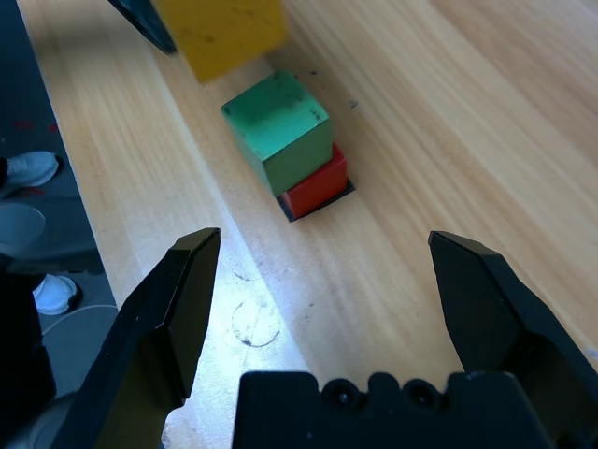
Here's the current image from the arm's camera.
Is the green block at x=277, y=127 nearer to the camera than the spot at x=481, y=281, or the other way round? The spot at x=481, y=281, by the look of it.
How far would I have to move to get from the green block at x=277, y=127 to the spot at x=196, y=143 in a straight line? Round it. I'd say 5 inches.
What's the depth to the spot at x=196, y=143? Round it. The spot at x=196, y=143 sits about 11 inches away.
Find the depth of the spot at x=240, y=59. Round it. The depth is 5 inches.
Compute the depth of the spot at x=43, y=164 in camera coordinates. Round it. 44 inches or so.
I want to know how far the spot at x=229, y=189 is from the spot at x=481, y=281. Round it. Looks like 8 inches.
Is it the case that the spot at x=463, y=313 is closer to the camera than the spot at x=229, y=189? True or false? true
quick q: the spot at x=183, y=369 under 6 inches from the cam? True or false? true
